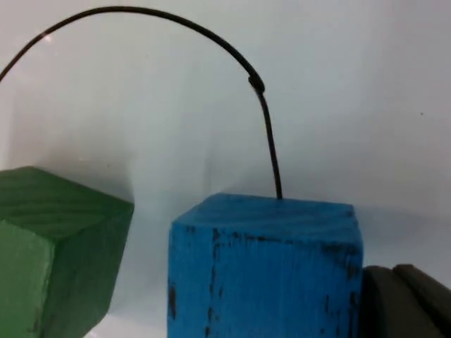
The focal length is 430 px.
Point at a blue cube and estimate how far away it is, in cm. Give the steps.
Location: (263, 267)
Opposite edges: (169, 265), (361, 265)
Span in the image = 361 - 169 = 192 px
True span ≈ 5.2 cm
Distance = focal length × true span / span in the image = 430 × 5.2 / 192 = 11.6 cm
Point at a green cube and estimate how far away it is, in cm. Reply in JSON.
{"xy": [65, 229], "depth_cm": 13.6}
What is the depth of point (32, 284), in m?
0.129
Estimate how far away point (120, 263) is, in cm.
17.9
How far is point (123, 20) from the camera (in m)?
0.167
